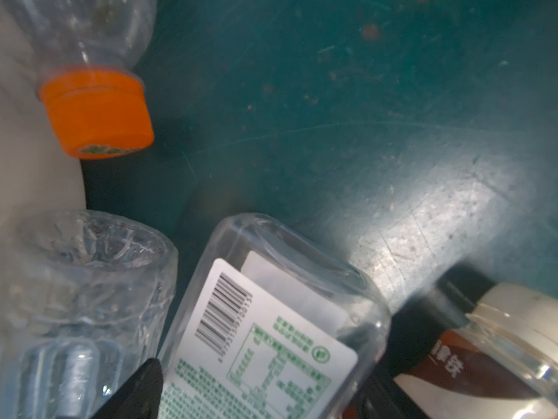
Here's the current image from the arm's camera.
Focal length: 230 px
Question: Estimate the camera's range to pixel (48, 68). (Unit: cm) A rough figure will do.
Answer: 6 centimeters

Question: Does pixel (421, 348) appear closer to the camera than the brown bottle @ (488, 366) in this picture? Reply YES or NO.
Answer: NO

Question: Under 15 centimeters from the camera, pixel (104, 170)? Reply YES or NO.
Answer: YES

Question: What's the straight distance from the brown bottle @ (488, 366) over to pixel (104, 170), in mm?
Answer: 182 millimeters

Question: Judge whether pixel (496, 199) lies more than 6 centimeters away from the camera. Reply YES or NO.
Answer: YES

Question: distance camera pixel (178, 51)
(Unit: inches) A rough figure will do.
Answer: 4 inches

